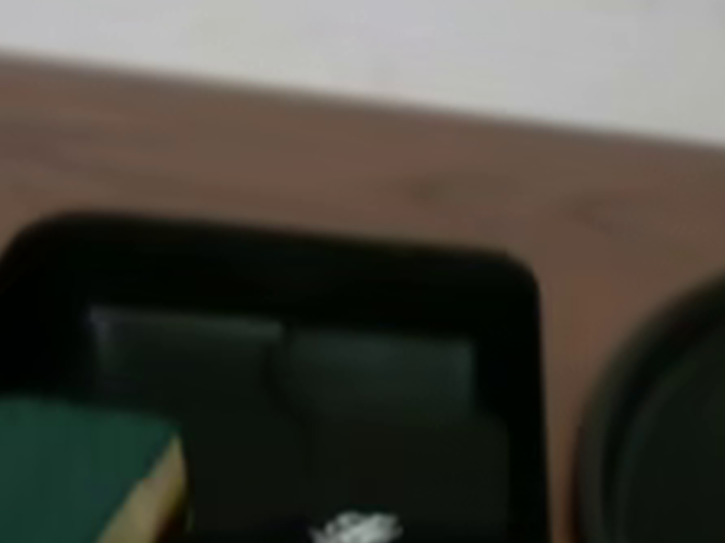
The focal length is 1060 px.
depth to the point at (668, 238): 0.52 metres
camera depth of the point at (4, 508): 0.32 metres
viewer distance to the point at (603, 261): 0.50 metres
